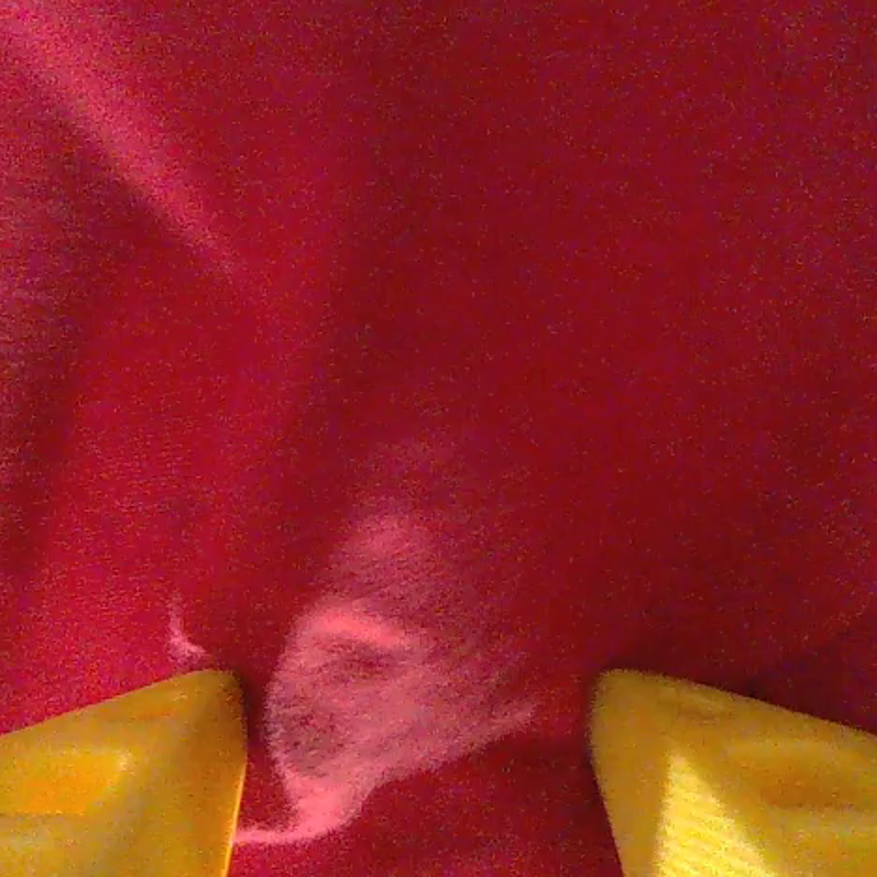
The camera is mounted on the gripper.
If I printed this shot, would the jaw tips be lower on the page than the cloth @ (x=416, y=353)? Yes.
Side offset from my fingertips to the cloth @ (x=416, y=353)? 0.1cm left or so.
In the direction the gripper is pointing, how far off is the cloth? I'd say 0.6cm.
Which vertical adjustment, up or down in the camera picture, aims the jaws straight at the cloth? Shift up, then it points at the cloth.
